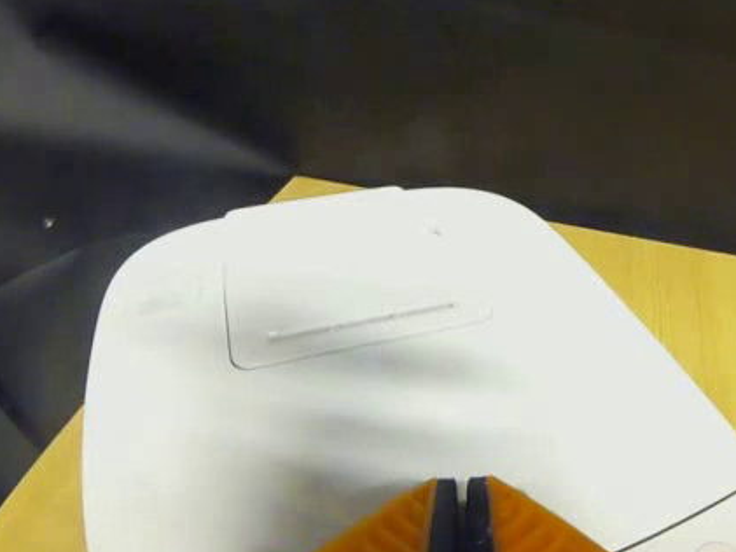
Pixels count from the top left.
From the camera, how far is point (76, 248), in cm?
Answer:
70.1 centimeters
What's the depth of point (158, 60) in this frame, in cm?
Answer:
50.6 centimeters
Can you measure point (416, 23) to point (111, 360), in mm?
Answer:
348 millimeters
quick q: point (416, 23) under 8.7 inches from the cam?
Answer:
no
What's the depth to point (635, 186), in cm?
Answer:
47.8 centimeters
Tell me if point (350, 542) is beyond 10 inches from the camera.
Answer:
no
